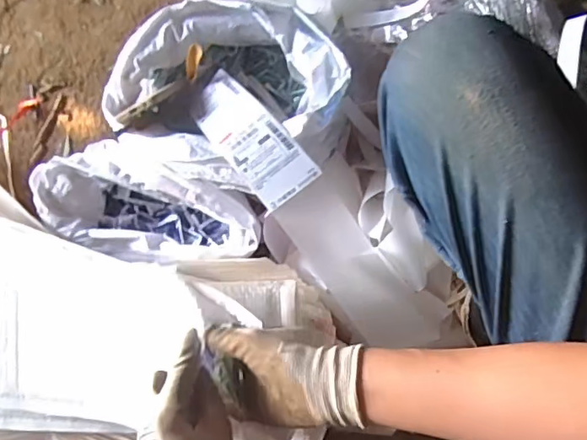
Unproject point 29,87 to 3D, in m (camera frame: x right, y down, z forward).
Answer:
(-0.473, -0.237, 0.958)

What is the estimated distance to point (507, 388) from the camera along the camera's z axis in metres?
0.35

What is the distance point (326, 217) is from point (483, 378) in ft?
1.02

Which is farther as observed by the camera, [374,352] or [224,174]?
[224,174]

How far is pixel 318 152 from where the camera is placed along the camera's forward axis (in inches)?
26.01

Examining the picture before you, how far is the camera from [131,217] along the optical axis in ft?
2.73

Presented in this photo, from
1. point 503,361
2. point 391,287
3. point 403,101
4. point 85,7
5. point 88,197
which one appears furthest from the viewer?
point 85,7

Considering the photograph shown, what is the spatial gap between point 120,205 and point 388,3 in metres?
0.52

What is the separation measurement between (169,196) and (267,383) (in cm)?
39.1

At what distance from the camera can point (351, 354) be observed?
1.363 feet

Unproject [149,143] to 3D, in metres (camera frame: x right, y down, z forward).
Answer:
(-0.192, -0.102, 0.717)

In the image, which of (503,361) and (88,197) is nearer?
(503,361)

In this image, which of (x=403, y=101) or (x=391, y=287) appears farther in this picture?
(x=391, y=287)

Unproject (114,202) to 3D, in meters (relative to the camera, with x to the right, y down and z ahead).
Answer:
(-0.287, -0.028, 0.857)

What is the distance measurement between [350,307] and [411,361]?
28.0 cm

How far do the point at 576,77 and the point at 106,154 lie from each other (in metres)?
0.59

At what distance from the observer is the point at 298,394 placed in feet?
1.39

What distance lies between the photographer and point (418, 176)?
1.415 ft

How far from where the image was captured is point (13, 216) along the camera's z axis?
35.65 inches

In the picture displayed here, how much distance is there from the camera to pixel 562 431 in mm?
332

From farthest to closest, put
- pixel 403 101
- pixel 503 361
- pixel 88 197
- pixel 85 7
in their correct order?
pixel 85 7, pixel 88 197, pixel 403 101, pixel 503 361

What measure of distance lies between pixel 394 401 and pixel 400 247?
0.982 feet

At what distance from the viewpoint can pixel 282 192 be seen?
0.62m
